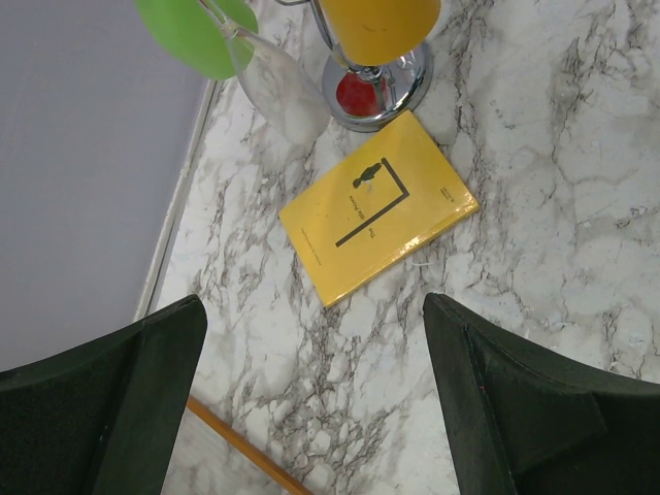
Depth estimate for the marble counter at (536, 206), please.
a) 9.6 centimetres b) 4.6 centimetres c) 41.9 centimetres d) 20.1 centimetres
c) 41.9 centimetres
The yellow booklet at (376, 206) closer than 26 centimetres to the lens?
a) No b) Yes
a) No
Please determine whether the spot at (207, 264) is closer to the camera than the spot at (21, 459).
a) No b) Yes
a) No
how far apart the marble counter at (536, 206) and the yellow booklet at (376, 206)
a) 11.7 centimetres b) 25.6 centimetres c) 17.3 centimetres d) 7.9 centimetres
c) 17.3 centimetres
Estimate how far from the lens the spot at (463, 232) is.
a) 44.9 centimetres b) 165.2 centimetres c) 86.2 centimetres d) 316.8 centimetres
a) 44.9 centimetres
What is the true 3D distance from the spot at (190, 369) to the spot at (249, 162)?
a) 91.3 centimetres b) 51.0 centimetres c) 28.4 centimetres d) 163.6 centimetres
b) 51.0 centimetres
